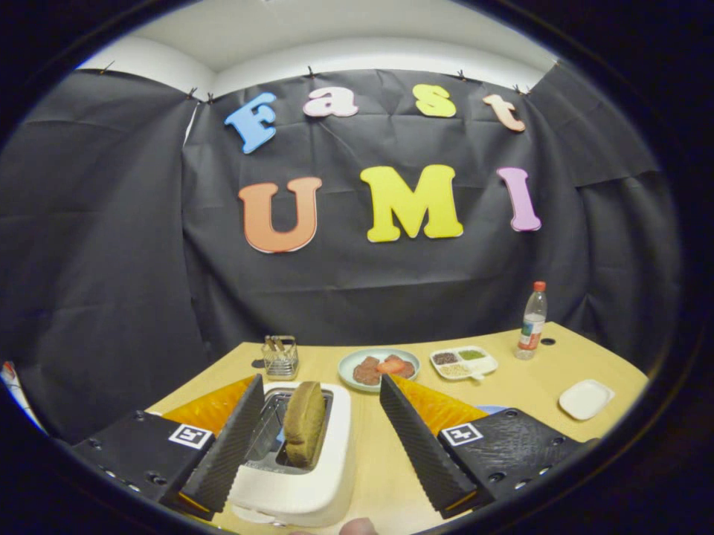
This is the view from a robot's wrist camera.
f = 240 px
The pale green plate seen at (359, 359) appears at a camera distance of sixty centimetres.
The z-distance from the camera to the white divided dish seen at (463, 362) is fifty-two centimetres.
The z-distance from the camera to the spot at (367, 329) is eighty-three centimetres.
